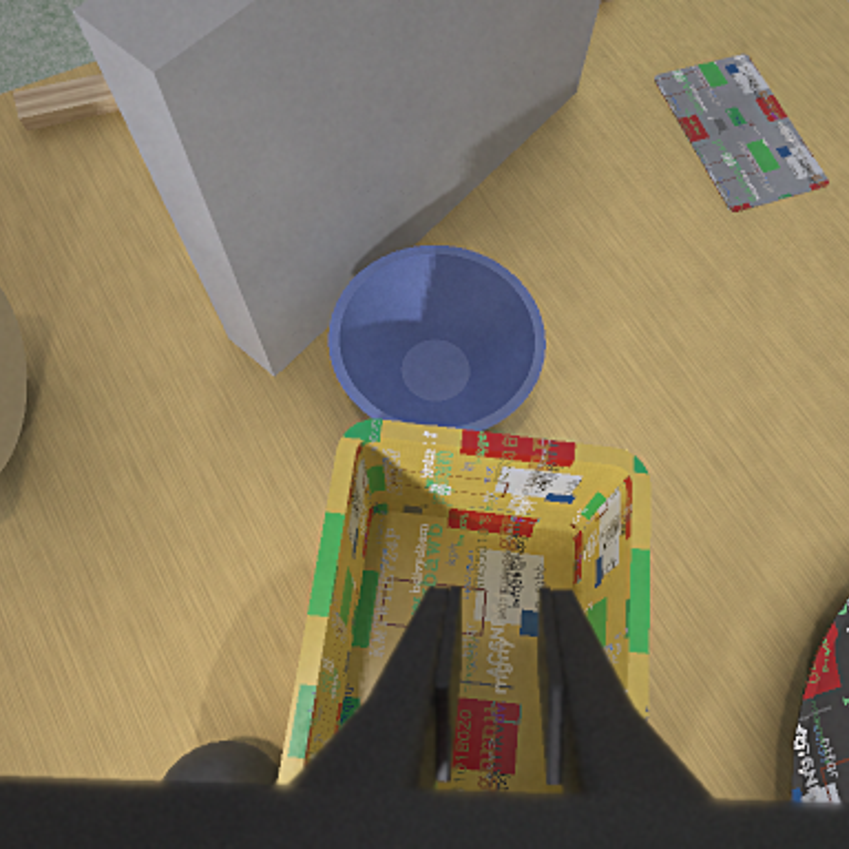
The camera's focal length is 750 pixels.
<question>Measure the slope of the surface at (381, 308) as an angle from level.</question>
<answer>About 52°.</answer>
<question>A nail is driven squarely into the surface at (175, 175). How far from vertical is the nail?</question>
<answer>About 90°.</answer>
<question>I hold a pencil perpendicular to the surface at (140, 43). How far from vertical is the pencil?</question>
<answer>About 1°.</answer>
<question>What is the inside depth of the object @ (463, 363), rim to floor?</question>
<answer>About 2.8 centimetres.</answer>
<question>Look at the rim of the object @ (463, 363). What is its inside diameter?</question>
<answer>About 7.3 centimetres.</answer>
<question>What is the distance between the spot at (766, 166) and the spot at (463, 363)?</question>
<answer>About 18.1 centimetres.</answer>
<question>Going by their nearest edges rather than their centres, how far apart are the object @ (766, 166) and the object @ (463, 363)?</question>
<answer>About 12.4 centimetres.</answer>
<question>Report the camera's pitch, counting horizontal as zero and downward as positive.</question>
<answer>About 69°.</answer>
